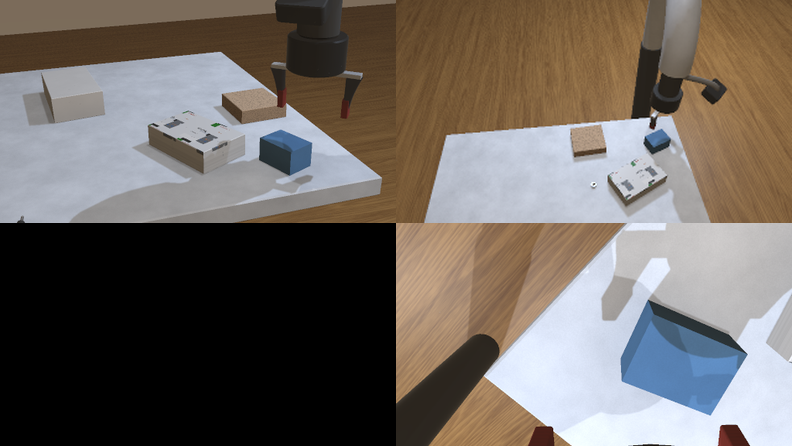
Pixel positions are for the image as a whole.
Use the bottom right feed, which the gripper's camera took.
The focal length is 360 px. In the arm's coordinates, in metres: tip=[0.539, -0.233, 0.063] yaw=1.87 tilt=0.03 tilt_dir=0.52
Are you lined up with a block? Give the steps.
Block: at (680, 358)
Where the gripper would land: (629, 372)
Gap right in the image: about 0.028 m
Gap up in the image: about 0.025 m
Image right, in the arm's axes = (cos(yaw), sin(yaw)) = (cos(1.87), sin(1.87)) = (-0.295, 0.956)
Image up, in the arm's axes = (-sin(yaw), cos(yaw)) = (-0.956, -0.295)
Move = gap right * image right + gap up * image up = 0.028 * (-0.295, 0.956) + 0.025 * (-0.956, -0.295) = (-0.032, 0.019) m
Target = tip + move = (0.539, -0.233) + (-0.032, 0.019) = (0.507, -0.214) m
Distance to move = sqrt((-0.032)^2 + 0.019^2) = 0.037 m
Lined up (within 0.02 m)? 0.037 >= 0.02, so no
